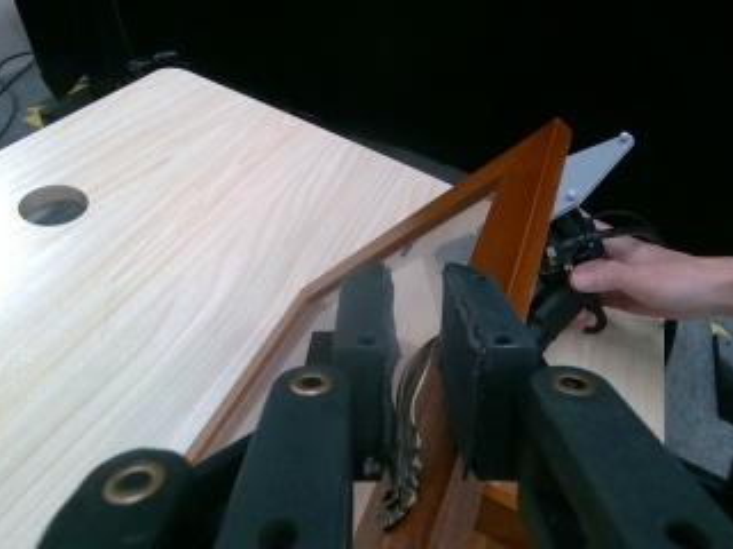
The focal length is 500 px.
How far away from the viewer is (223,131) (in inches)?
20.39

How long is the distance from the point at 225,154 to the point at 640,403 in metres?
0.436

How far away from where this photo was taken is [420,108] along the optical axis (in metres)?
0.977

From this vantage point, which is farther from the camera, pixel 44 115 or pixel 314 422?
pixel 44 115

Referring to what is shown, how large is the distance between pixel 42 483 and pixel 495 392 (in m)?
0.294

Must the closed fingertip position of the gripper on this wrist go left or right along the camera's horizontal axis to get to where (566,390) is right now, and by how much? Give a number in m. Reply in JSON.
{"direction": "right", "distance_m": 0.019}

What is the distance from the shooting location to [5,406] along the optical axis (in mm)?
293

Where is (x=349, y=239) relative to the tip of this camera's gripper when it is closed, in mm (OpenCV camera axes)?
(-25, -40, 338)

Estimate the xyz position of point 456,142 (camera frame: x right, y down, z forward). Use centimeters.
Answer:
(17.9, -26.0, 98.1)

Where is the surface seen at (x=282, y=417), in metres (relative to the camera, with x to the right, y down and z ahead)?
(-0.011, 0.019, 0.065)

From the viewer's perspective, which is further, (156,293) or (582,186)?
(156,293)

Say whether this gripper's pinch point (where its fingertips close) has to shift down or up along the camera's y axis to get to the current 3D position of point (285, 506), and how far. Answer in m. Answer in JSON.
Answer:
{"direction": "down", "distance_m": 0.017}

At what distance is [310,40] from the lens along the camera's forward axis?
101.5 cm

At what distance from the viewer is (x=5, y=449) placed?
0.278 meters

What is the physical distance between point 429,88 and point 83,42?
95.9cm

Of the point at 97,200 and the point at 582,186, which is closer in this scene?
the point at 582,186

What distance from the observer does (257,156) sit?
502 millimetres

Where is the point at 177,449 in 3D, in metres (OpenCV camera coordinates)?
(-0.114, 0.106, 0.298)

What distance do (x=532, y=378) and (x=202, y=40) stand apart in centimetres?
130.1

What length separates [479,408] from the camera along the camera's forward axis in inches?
3.03

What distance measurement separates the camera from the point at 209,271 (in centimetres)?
39.4

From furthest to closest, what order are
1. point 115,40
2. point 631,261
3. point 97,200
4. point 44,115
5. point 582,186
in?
point 44,115 > point 115,40 > point 97,200 > point 631,261 > point 582,186

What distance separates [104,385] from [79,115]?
306 mm

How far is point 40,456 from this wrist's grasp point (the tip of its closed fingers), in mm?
273

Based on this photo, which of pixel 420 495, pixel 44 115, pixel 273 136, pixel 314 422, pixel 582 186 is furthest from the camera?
pixel 44 115

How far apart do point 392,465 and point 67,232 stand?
392mm

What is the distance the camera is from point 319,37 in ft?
3.288
